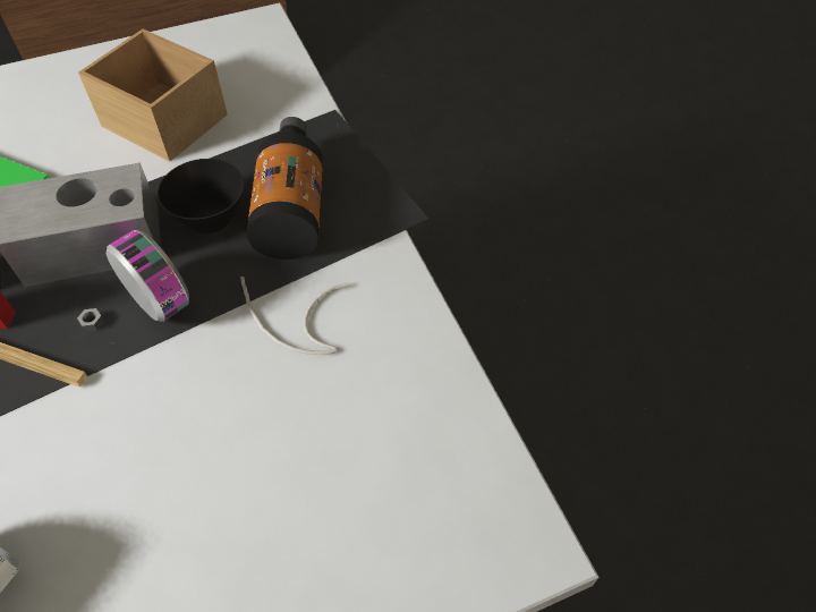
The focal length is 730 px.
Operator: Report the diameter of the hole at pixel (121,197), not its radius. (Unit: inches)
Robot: 1
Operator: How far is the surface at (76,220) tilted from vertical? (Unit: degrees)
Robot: 90
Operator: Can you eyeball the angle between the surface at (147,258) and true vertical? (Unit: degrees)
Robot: 66
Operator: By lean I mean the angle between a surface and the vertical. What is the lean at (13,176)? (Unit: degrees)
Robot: 90
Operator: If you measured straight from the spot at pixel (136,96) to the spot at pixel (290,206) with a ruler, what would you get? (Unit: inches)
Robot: 13
